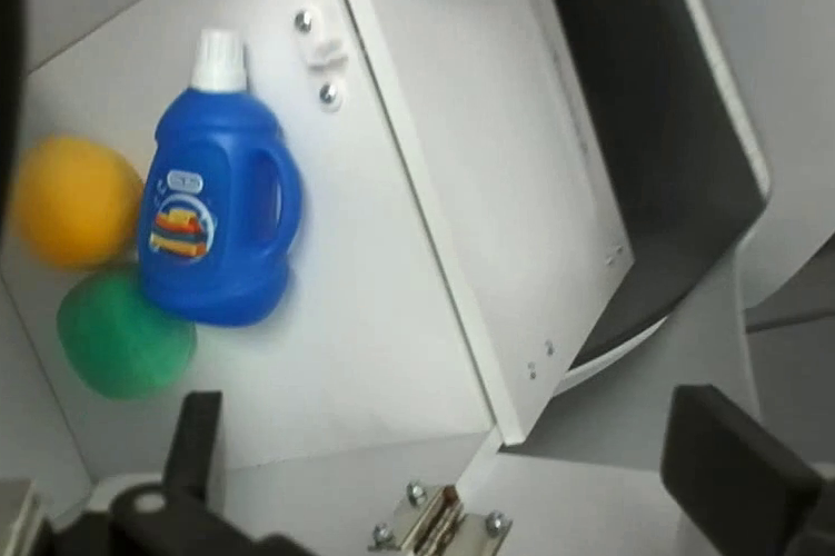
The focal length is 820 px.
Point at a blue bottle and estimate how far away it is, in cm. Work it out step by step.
Location: (217, 200)
Opposite edges: (198, 322), (246, 84)
Size in the image = sqrt((246 - 198)**2 + (322 - 84)**2) = 243 px
Physical size ~ 10.6 cm
Depth = focal length * physical size / size in the image = 820 * 10.6 / 243 = 35.8 cm
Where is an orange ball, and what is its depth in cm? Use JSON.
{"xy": [78, 200], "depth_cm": 37.2}
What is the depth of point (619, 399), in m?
0.444
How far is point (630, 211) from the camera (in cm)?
59.1
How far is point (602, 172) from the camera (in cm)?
56.0
